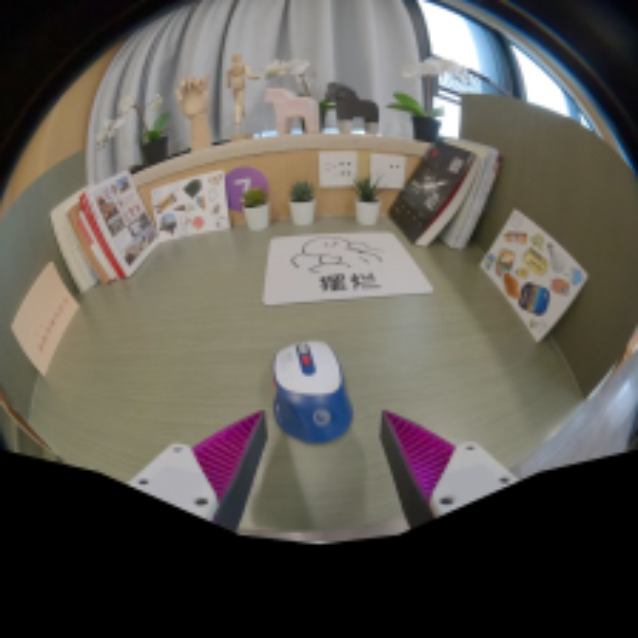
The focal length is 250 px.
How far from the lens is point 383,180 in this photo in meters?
0.52

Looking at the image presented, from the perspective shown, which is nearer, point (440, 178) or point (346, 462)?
point (346, 462)

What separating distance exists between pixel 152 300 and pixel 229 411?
272mm

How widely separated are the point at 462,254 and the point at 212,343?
19.23 inches

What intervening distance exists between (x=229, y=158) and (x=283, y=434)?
55.2 centimetres

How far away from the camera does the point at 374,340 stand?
0.29 meters

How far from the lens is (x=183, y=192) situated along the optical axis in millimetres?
480

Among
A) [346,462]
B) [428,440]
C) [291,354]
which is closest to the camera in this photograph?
[428,440]

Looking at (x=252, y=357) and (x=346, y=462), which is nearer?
(x=346, y=462)

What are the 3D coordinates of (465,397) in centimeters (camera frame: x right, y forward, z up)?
(16.1, 23.0, -8.7)

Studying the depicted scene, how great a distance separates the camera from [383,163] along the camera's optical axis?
0.49m

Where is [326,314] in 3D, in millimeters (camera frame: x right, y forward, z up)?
(9, 328, 5)

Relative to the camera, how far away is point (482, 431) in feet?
0.65

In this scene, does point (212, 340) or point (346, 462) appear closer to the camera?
point (346, 462)

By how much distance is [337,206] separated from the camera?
0.56 m

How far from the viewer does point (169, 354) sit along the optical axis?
28.3 cm

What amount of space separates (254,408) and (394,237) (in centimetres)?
42.0

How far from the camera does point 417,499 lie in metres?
0.07

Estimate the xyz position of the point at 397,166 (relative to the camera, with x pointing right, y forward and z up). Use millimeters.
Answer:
(185, 492, 360)

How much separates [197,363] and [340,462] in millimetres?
198

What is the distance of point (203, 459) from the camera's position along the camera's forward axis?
9.0 centimetres

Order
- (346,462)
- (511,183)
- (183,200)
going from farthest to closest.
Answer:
(183,200) > (511,183) > (346,462)

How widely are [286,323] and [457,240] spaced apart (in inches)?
15.64
